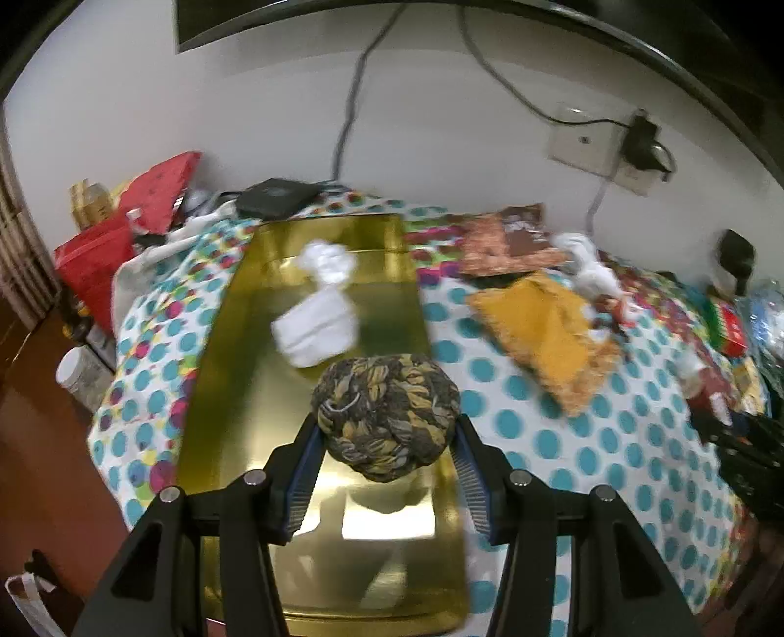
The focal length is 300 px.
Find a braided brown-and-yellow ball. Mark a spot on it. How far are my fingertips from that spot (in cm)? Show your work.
Where the fingertips would meet: at (386, 416), depth ≈ 13.1 cm
Braided brown-and-yellow ball: at (386, 416), depth ≈ 10.0 cm
Ahead = object depth − fingertip depth = 10.0 − 13.1 = -3.1 cm
Right of the fingertips ≈ 0.0 cm
Down from the fingertips ≈ -0.8 cm
Total distance = √(ahead² + right² + down²) = √((-3.1)² + 0.0² + (-0.8)²) = 3.2 cm
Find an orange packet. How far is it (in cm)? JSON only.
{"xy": [543, 328], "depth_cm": 22.2}
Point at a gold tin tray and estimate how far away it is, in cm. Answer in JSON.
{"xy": [234, 416], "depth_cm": 20.4}
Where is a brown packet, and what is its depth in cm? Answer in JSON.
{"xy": [509, 240], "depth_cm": 29.9}
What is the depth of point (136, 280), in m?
0.31
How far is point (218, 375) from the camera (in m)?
0.20
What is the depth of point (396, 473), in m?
0.10
